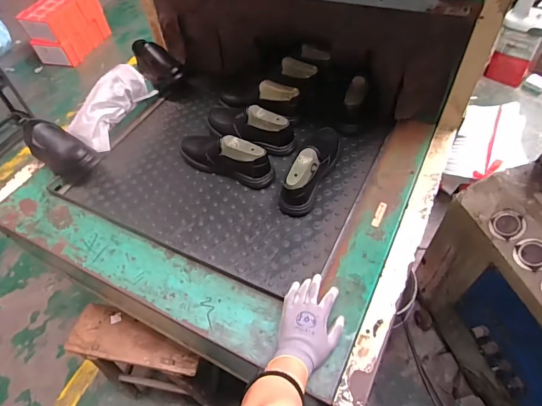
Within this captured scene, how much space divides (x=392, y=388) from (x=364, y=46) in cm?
127.3

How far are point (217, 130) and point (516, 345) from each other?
107.5cm

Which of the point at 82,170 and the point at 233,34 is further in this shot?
the point at 233,34

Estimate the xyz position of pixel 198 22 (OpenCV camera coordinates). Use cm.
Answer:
(-22.9, -56.6, 112.3)

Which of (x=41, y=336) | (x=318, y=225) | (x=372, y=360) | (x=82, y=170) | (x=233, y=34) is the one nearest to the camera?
(x=372, y=360)

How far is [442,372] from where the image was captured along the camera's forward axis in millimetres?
1423

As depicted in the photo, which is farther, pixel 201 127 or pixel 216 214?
pixel 201 127

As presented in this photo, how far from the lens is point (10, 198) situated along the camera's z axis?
0.916m

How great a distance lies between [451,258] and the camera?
1303mm

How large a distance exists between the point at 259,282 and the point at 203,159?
0.359 meters

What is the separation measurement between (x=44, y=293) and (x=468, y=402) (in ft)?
6.542

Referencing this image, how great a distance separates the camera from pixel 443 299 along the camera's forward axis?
1416 millimetres

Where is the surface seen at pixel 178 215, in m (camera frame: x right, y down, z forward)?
(-0.226, 0.031, 0.875)

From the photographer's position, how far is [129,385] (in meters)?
1.366

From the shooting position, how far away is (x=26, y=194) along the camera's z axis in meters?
0.918

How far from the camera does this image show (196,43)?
1170 millimetres

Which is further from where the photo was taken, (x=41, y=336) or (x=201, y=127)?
(x=41, y=336)

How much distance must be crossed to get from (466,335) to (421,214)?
73.9 cm

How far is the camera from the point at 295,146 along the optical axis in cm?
99.1

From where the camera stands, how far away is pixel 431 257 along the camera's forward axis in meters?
1.431

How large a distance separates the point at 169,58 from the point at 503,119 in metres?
1.847

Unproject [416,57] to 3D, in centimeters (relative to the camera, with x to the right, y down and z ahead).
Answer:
(36.2, -36.2, 88.7)

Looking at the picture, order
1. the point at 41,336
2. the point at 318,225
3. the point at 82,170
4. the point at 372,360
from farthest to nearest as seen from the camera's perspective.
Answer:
1. the point at 41,336
2. the point at 82,170
3. the point at 318,225
4. the point at 372,360
